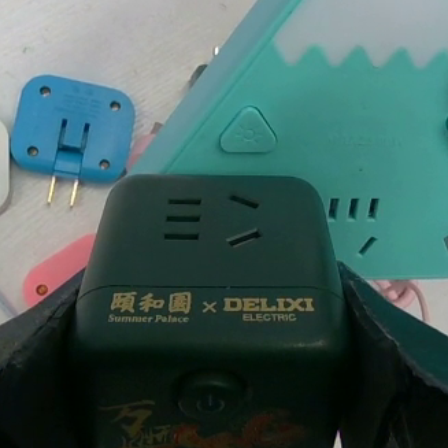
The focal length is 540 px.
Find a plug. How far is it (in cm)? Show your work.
Position in the image: (200, 340)
Endpoints: (74, 332), (347, 332)
Size in pixels = 347 - 74 = 273 px
True size ~ 5.1 cm
Distance from the camera = focal length * true size / size in pixels = 540 * 5.1 / 273 = 10.1 cm
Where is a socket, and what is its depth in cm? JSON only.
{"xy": [378, 107], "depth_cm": 14.4}
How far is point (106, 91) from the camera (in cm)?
31.3
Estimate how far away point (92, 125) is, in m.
0.307
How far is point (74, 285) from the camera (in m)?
0.120
